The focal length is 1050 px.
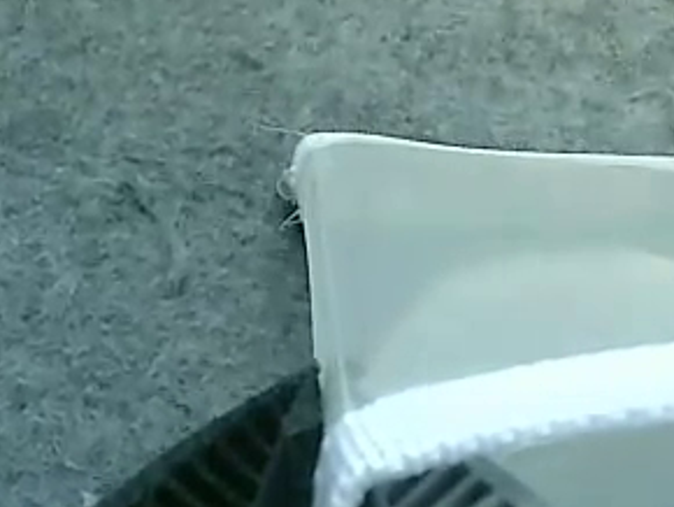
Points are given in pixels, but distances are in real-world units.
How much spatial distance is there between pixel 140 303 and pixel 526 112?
0.410 feet

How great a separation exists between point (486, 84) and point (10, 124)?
0.457 feet

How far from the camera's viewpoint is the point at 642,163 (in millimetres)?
305

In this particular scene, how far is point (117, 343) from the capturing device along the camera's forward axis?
0.979 feet

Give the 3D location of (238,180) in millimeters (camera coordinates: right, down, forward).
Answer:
(-29, -21, 304)

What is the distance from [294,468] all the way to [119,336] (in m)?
0.18

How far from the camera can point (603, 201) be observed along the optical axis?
0.29 meters

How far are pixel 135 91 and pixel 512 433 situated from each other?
223 millimetres

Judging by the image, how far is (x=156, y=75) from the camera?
308 millimetres

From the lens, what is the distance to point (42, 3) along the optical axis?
310 mm

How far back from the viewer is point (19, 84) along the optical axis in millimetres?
307

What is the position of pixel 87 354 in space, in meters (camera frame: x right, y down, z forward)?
(-0.071, 0.029, 0.298)

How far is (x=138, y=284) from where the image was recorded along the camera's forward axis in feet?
0.99

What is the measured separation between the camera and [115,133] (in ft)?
1.00

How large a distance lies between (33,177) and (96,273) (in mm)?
33

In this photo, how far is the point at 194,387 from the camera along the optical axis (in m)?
0.30

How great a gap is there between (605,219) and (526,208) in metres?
0.02

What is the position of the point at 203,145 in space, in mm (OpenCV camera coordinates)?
(-39, -31, 306)
